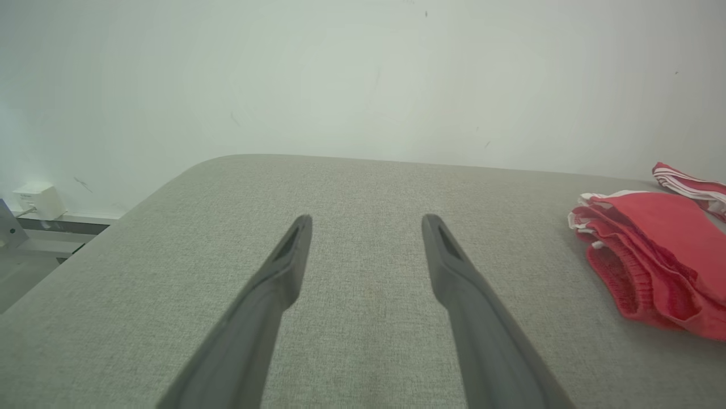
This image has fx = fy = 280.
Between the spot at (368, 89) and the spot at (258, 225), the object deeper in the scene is the spot at (368, 89).
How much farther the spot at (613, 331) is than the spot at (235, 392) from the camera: 16 cm.
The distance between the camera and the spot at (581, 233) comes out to 30 cm.
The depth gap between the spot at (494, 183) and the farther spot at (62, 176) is 28 cm.
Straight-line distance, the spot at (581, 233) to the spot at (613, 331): 12 cm.
